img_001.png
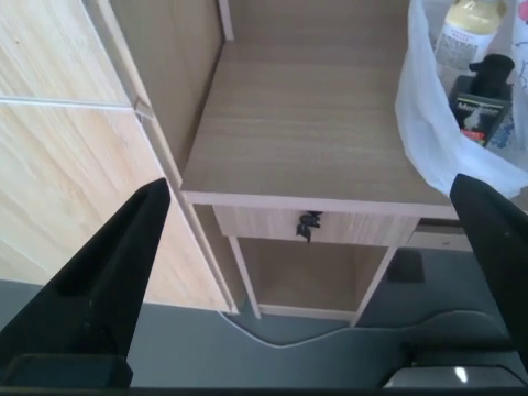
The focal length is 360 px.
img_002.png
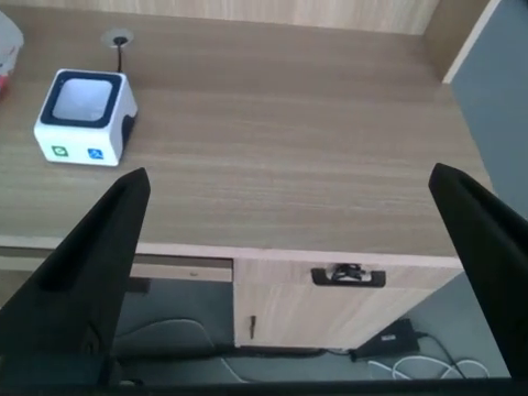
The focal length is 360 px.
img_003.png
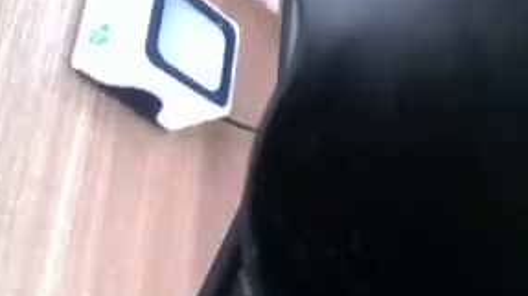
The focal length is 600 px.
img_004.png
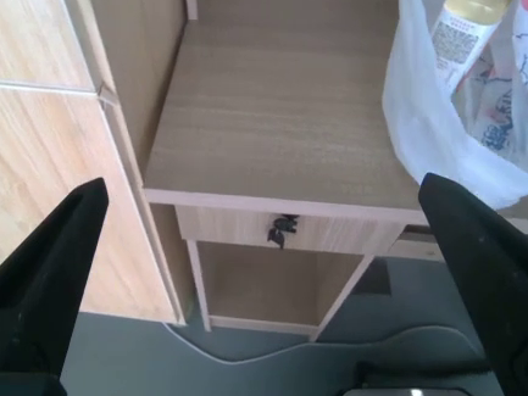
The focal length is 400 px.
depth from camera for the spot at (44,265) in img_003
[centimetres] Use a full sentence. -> Relative to the camera, the spot at (44,265) in img_003 sits at a depth of 42.5 cm.
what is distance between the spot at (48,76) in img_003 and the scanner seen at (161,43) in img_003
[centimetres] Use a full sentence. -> As the crow flies, the spot at (48,76) in img_003 to the scanner seen at (161,43) in img_003 is 8.4 cm.
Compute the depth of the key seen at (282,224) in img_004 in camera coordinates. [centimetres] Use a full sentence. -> The estimated depth of the key seen at (282,224) in img_004 from the camera is 51.3 cm.
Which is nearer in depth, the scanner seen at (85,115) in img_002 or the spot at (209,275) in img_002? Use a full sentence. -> In the comparison between the scanner seen at (85,115) in img_002 and the spot at (209,275) in img_002, the closer to the camera is the scanner seen at (85,115) in img_002.
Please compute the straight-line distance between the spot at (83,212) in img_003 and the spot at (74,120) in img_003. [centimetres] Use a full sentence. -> Measured in 3D, the distance from the spot at (83,212) in img_003 to the spot at (74,120) in img_003 is 6.9 cm.
